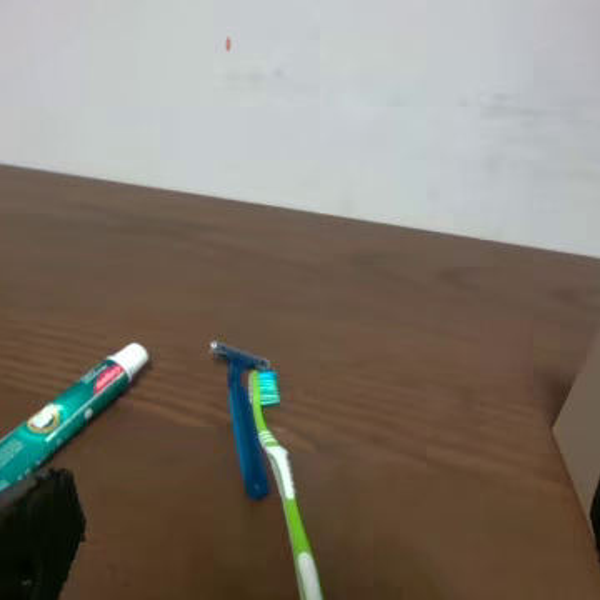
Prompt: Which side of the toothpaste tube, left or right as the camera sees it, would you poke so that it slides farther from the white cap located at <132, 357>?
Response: right

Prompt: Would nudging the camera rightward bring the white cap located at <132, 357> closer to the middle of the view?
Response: no

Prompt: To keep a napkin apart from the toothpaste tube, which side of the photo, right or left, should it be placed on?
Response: right

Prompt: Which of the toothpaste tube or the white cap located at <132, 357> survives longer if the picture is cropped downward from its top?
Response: the toothpaste tube

